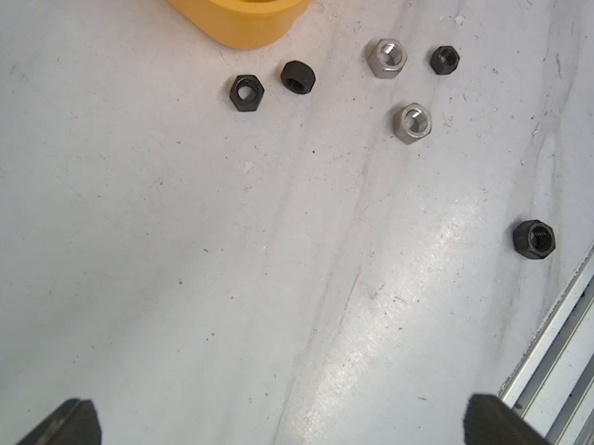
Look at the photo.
Camera-to-point at (104, 247) range? Reply in plain English.
=> Measured from the camera, the point at (104, 247) is 0.235 m away.
Work out how far the point at (279, 196) is from the camera's viewpoint. Reply in plain English.
=> Measured from the camera, the point at (279, 196) is 0.264 m away.
Is it the point at (444, 165) or the point at (131, 265) that's farther from the camera? Reply in plain English.
=> Measured from the camera, the farther of the point at (444, 165) and the point at (131, 265) is the point at (444, 165).
What is the direct line distance between the point at (185, 135) and the point at (104, 247)? Reply in plain English.
=> distance from the point at (185, 135) to the point at (104, 247) is roughly 0.084 m
Depth comparison between the point at (185, 135) and the point at (559, 94): which is farther? Reply in plain English.
=> Between the point at (185, 135) and the point at (559, 94), the more distant from the lens is the point at (559, 94).
From the camera, how far is the point at (546, 187)? Reply in plain English.
=> The estimated depth of the point at (546, 187) from the camera is 0.318 m.
Could you work out the distance between the point at (131, 265) and the point at (546, 187)? Reply in plain English.
=> The distance separating the point at (131, 265) and the point at (546, 187) is roughly 0.308 m.
In three-dimensional space, how far apart are the point at (559, 94) and the point at (279, 196)? Reply in plain English.
=> Between the point at (559, 94) and the point at (279, 196), the distance is 0.244 m.
